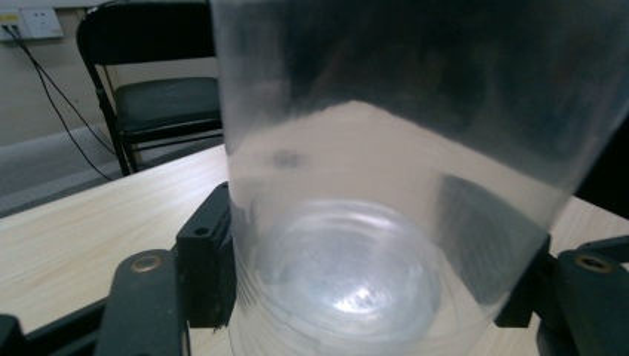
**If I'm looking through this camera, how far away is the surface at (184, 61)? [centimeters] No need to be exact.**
134

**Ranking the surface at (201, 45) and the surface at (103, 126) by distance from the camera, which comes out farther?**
surface at (103, 126)

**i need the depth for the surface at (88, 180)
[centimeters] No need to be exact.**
129

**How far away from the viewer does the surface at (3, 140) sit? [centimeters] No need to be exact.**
109

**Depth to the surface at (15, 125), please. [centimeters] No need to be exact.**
109

